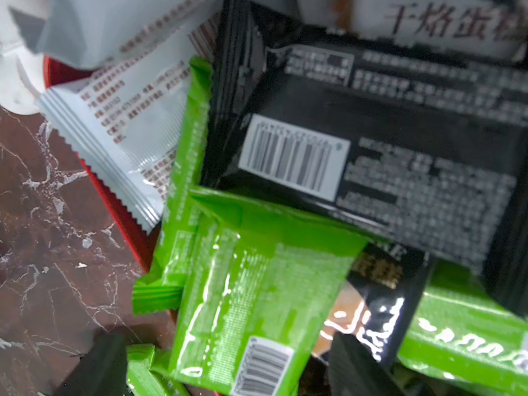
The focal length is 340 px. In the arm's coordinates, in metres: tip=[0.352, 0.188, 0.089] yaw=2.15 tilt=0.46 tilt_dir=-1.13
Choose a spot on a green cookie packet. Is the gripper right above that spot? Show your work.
Green cookie packet: pixel (272, 254)
Spot straight below the gripper: (241, 323)
Gap right in the picture ≈ 0.006 m
Gap up in the picture ≈ 0.024 m
Picture right, in the arm's axes = (cos(yaw), sin(yaw)) = (cos(2.15), sin(2.15)) = (-0.547, 0.837)
Picture up, in the arm's axes = (-sin(yaw), cos(yaw)) = (-0.837, -0.547)
Move = gap right * picture right + gap up * picture up = 0.006 * (-0.547, 0.837) + 0.024 * (-0.837, -0.547) = (-0.023, -0.008) m
New position = tip + move = (0.352, 0.188) + (-0.023, -0.008) = (0.329, 0.180) m
Length of the move = sqrt((-0.023)^2 + (-0.008)^2) = 0.024 m
Lined up (within 0.02 m)? 0.024 >= 0.02, so no
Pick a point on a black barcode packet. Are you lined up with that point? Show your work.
Black barcode packet: pixel (384, 136)
Spot straight below the gripper: (241, 323)
Gap right in the picture ≈ 0.029 m
Gap up in the picture ≈ 0.057 m
Picture right, in the arm's axes = (cos(yaw), sin(yaw)) = (cos(2.15), sin(2.15)) = (-0.547, 0.837)
Picture up, in the arm's axes = (-sin(yaw), cos(yaw)) = (-0.837, -0.547)
Move = gap right * picture right + gap up * picture up = 0.029 * (-0.547, 0.837) + 0.057 * (-0.837, -0.547) = (-0.064, -0.007) m
New position = tip + move = (0.352, 0.188) + (-0.064, -0.007) = (0.288, 0.181) m
Length of the move = sqrt((-0.064)^2 + (-0.007)^2) = 0.064 m
Lined up (within 0.02 m)? 0.064 >= 0.02, so no
